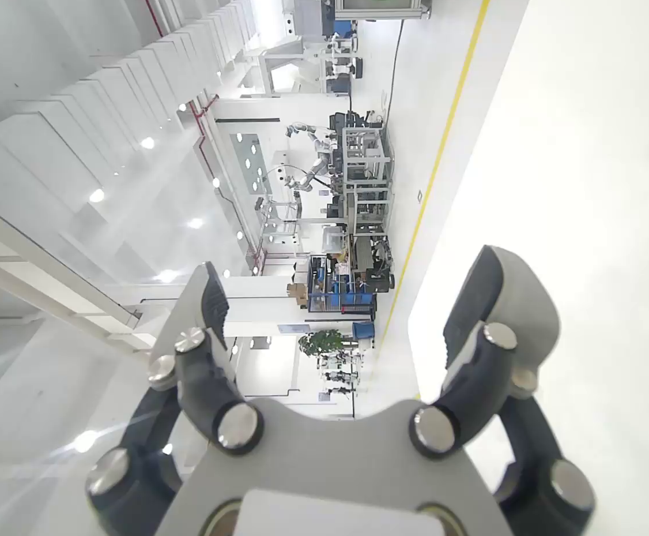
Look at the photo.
Which one is closer to the lens, point <400, 26> or point <174, 144>, in this image?
=> Point <400, 26>
Which one is closer to the lens, point <331, 147> or point <550, 152>, in this image?
=> Point <550, 152>
Which one is closer to the lens, point <187, 183> or point <49, 318>, in this image?
=> Point <49, 318>
